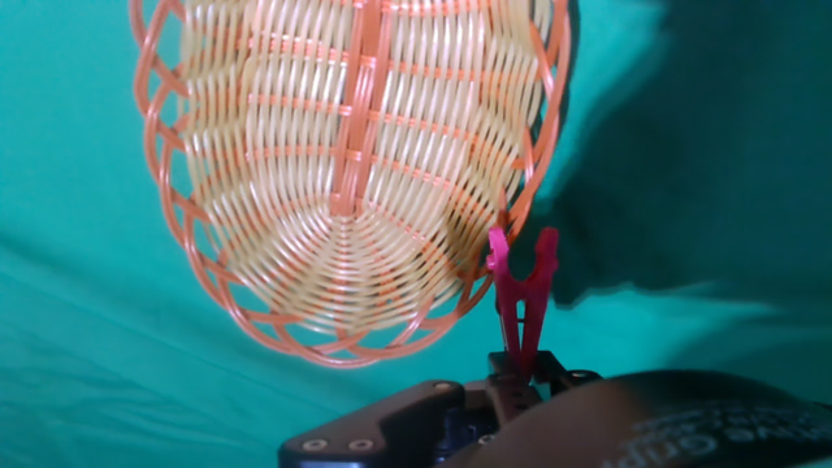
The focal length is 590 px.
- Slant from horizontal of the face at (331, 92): 4 degrees
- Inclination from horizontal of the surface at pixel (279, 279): 43 degrees
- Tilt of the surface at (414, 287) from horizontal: 41 degrees
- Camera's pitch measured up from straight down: 35 degrees
